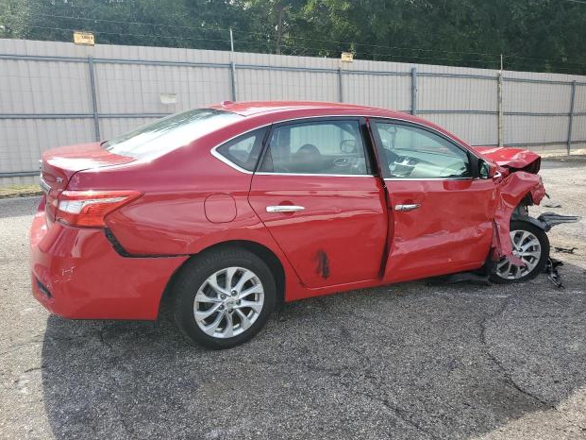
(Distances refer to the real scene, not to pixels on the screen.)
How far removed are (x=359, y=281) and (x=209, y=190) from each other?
1329 millimetres

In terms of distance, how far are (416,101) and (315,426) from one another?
13.6 m

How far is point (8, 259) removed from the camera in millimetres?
5146

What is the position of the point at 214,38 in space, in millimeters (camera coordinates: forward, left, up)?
(28911, 4428, 10274)

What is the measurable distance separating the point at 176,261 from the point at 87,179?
0.67 meters

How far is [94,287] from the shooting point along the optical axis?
285 cm

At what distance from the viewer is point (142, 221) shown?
2.85m

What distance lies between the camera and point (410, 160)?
12.8ft

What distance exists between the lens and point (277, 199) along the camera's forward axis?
3.21 m

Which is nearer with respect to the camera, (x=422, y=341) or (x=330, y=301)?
(x=422, y=341)

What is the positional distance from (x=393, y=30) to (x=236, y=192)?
982 inches

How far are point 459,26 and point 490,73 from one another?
11.6 meters

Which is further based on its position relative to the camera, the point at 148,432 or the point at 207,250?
the point at 207,250

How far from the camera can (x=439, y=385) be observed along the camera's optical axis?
114 inches

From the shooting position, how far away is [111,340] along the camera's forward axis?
338 cm

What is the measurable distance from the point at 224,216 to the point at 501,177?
8.24 feet

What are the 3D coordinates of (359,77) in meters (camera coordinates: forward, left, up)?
(13.74, -1.81, 3.83)

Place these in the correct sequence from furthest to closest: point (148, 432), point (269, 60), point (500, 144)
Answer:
point (500, 144) → point (269, 60) → point (148, 432)

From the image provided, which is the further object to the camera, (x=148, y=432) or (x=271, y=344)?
(x=271, y=344)

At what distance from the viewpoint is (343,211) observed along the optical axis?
3.44 metres

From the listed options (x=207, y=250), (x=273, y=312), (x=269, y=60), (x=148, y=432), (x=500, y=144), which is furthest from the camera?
(x=500, y=144)

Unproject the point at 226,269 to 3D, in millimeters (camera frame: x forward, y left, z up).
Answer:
(3115, 403, -302)

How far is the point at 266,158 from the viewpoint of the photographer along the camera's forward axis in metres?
3.26
